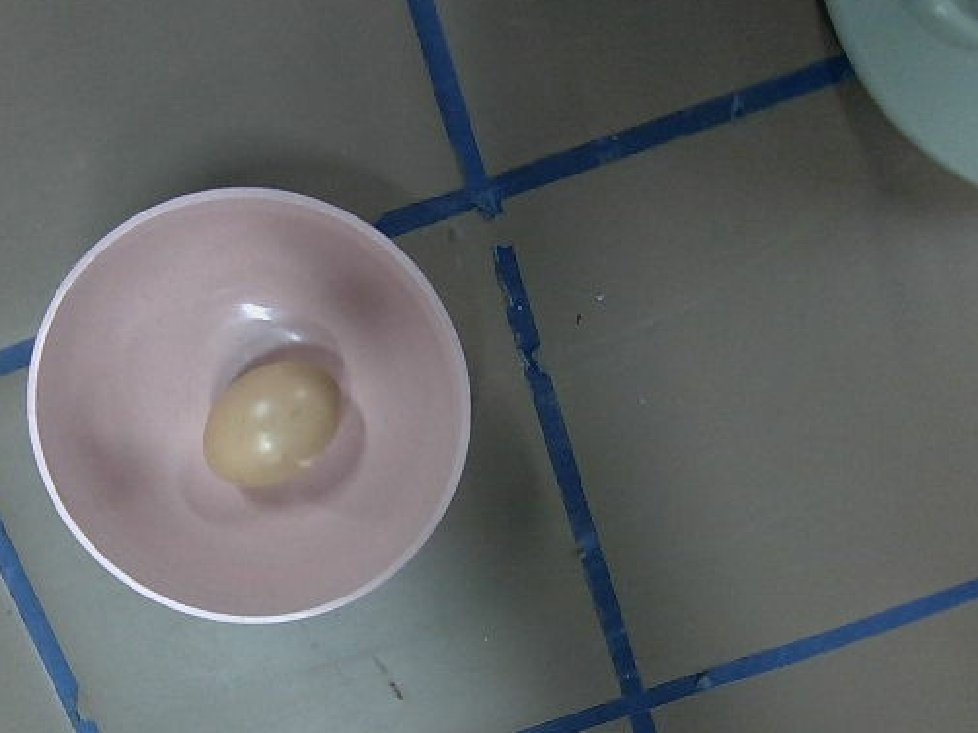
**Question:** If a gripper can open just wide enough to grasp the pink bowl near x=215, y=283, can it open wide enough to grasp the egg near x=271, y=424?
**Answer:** Yes

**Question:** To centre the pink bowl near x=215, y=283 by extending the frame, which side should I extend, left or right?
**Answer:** Left

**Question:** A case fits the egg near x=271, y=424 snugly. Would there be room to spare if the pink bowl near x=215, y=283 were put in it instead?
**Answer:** No

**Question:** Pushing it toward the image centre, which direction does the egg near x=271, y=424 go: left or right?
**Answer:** Right

